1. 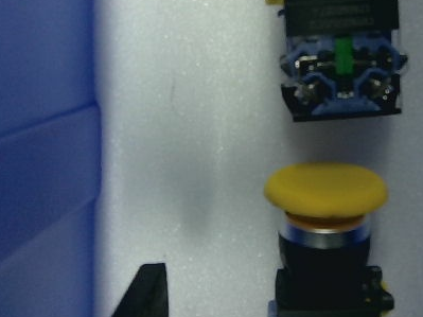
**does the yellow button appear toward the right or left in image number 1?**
right

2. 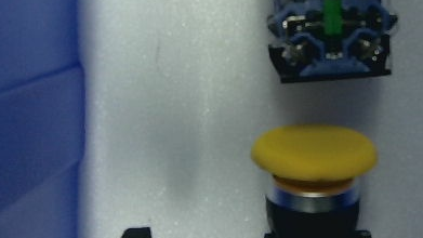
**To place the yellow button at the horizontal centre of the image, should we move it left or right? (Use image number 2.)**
left

